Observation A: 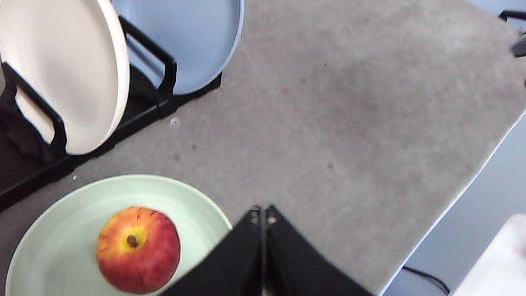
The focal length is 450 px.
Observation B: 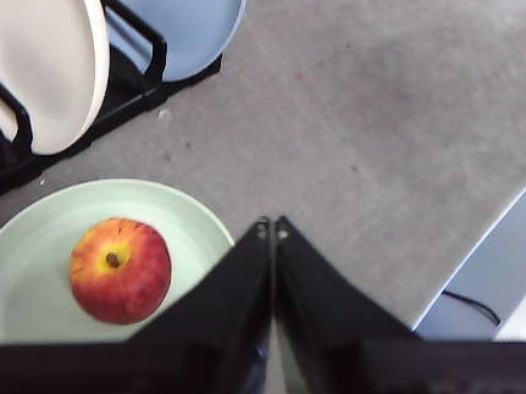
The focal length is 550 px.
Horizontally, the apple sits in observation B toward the left.
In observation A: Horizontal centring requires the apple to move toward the right.
